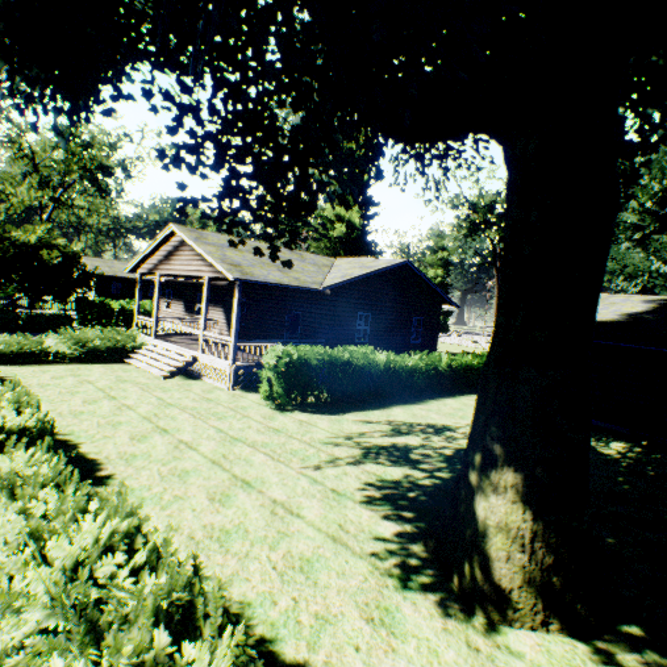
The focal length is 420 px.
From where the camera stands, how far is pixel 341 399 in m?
16.8

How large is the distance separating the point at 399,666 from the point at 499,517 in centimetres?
211

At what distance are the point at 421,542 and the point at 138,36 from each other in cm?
1144

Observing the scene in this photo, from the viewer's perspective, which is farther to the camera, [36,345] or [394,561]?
[36,345]

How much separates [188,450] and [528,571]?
7.98 meters

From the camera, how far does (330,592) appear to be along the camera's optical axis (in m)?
5.87

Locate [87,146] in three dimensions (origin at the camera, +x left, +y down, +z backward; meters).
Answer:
(21.90, -16.78, -38.90)

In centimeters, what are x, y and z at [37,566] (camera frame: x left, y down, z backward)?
(285, 224, -429)

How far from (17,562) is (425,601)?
15.9 feet

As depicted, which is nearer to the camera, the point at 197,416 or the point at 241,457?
the point at 241,457

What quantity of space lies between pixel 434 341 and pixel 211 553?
2260 centimetres

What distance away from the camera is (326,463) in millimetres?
10462

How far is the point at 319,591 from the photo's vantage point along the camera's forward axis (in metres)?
5.88

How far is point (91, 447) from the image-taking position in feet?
33.7

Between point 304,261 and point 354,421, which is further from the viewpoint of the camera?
point 304,261

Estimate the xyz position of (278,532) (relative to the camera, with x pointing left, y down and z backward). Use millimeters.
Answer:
(919, 3365, -7277)

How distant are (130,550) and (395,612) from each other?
3.39 metres

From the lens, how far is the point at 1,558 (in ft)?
15.2

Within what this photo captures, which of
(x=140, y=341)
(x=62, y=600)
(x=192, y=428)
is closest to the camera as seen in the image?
(x=62, y=600)

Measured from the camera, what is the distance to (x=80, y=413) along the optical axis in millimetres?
12733

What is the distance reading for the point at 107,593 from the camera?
3977 mm

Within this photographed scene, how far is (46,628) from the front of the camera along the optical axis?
4.01m

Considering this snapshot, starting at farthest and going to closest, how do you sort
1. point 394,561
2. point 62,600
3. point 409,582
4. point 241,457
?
point 241,457
point 394,561
point 409,582
point 62,600
